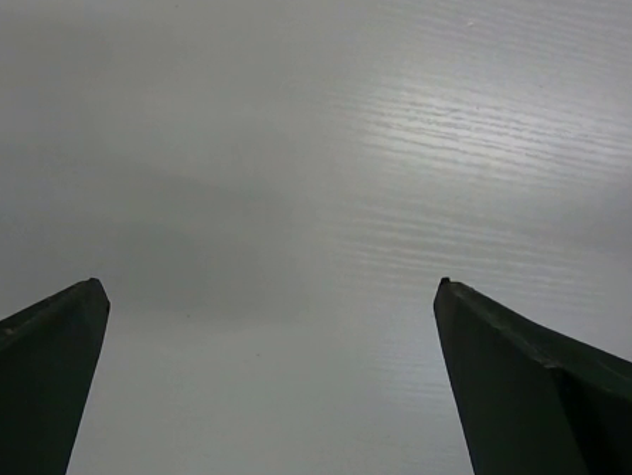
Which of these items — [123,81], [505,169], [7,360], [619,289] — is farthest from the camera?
[619,289]

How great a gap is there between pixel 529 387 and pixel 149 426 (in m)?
0.242

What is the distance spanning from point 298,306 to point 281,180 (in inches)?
2.52

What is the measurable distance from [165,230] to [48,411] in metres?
0.158

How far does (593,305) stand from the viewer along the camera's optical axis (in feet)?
0.957

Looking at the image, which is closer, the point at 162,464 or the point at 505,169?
the point at 505,169

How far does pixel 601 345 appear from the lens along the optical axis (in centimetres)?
29.8

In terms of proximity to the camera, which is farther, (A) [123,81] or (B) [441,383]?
(B) [441,383]

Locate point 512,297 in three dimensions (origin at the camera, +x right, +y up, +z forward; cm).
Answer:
(10.0, -3.0, 28.7)

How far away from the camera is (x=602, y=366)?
87mm

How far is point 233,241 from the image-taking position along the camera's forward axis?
269 millimetres

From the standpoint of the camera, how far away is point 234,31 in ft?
0.806

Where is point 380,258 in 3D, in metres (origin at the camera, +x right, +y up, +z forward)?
(0.032, -0.010, 0.276)

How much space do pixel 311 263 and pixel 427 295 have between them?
0.201 feet

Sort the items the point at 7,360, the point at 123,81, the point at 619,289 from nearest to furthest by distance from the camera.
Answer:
the point at 7,360 < the point at 123,81 < the point at 619,289

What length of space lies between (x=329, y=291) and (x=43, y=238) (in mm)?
141

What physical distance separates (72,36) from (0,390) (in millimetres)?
195

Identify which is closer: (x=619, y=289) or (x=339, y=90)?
(x=339, y=90)

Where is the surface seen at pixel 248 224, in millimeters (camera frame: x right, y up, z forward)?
(-33, 6, 267)

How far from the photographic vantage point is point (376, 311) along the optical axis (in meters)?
0.283

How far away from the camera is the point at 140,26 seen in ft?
0.793

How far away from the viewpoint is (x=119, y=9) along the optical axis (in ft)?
0.785

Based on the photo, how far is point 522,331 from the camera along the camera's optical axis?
0.342ft
